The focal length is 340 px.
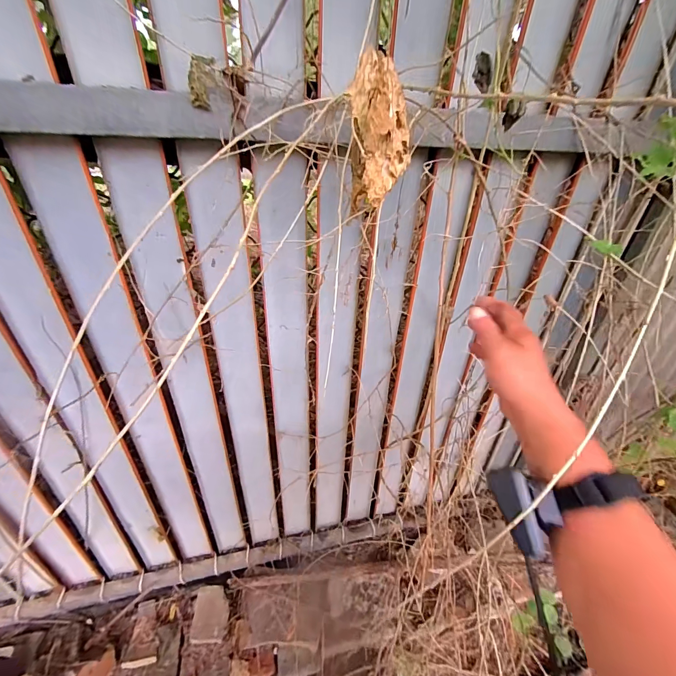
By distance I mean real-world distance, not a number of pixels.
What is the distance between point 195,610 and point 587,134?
1421 millimetres

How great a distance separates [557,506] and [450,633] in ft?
3.463

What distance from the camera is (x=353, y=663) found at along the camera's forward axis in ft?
3.079

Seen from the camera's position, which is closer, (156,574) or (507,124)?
(507,124)

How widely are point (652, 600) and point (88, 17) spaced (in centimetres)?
76.1

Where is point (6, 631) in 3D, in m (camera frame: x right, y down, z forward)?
(-0.903, 0.800, 0.925)

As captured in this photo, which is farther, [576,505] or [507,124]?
[507,124]

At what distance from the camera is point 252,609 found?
3.227 feet

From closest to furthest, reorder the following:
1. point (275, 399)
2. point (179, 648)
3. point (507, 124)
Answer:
point (507, 124) < point (275, 399) < point (179, 648)

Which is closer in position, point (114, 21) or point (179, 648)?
point (114, 21)

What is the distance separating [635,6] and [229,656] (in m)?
1.609

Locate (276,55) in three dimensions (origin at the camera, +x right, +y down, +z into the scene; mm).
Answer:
(-78, -361, 434)

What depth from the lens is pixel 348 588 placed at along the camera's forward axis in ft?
3.267

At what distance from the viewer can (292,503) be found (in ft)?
3.460

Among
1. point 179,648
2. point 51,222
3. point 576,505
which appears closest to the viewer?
point 576,505

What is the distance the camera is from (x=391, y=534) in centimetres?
113.9

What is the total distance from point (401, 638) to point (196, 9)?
1447mm

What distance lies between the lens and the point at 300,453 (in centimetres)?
87.5

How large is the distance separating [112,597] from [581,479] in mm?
1269

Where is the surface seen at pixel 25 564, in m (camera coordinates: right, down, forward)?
(-0.851, 0.616, 0.925)

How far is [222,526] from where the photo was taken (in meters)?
1.001

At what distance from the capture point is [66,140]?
438 millimetres

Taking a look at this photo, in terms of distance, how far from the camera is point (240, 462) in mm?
884
